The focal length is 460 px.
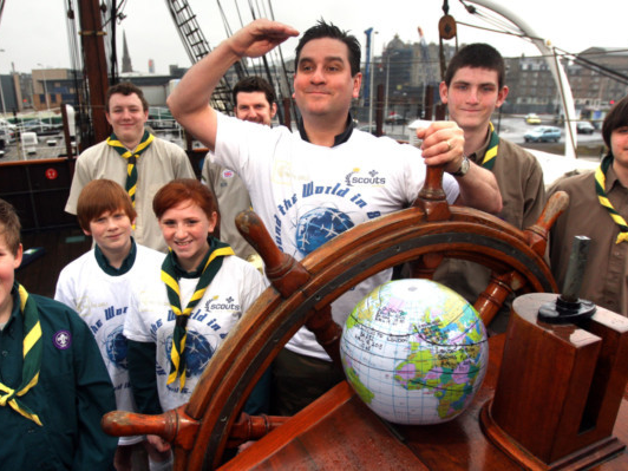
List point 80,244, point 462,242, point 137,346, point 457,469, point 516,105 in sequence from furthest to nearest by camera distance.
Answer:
point 516,105, point 80,244, point 137,346, point 462,242, point 457,469

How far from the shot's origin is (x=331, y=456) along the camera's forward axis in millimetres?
1080

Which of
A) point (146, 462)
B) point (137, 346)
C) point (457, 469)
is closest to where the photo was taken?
point (457, 469)

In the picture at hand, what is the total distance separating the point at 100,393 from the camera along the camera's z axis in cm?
161

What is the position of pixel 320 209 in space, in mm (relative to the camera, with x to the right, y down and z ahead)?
(21, -90, 1598)

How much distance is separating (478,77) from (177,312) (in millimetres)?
1737

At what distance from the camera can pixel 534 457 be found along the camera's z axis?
1084 mm

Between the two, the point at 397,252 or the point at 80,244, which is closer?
the point at 397,252

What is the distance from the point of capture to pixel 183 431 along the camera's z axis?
1.01 m

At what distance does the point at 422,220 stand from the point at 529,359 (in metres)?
0.41

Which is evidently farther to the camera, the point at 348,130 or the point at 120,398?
the point at 120,398

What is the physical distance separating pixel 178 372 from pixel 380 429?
1001 mm

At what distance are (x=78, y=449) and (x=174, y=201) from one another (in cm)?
102

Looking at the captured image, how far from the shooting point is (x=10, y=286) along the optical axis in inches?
56.4

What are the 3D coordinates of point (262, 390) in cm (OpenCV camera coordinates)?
(-20, 60, 176)

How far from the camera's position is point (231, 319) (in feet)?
6.22

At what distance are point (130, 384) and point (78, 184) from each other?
5.28ft

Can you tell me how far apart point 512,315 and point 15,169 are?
29.3 ft

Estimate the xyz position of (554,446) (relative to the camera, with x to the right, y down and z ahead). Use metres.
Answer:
(0.53, 0.47, 1.05)

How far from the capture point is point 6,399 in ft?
4.47

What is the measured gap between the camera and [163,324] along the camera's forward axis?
1.91 metres

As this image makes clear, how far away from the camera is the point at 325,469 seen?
1047 millimetres
